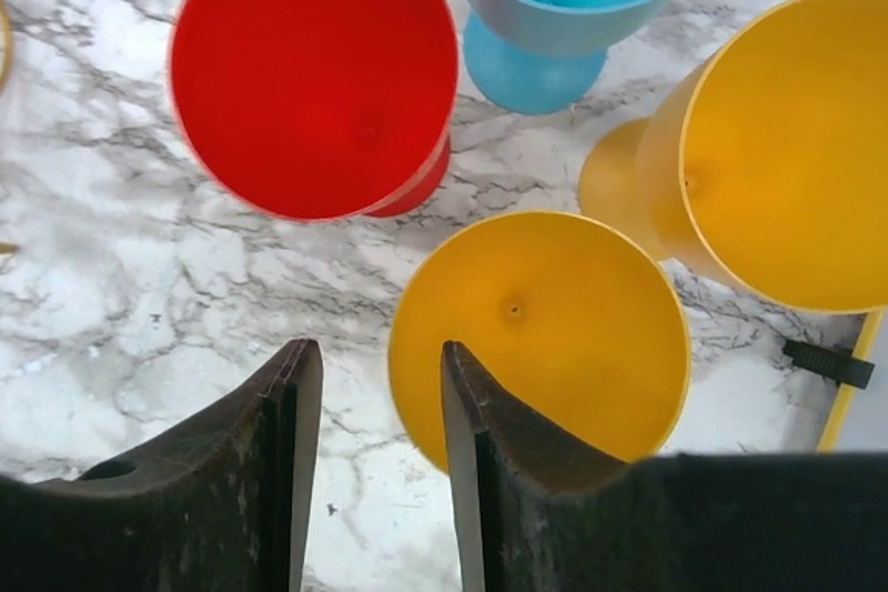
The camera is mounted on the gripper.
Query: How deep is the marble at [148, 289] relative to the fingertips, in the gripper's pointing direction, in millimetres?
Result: ~144mm
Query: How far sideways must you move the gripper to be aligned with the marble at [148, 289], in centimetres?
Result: 14.3cm left
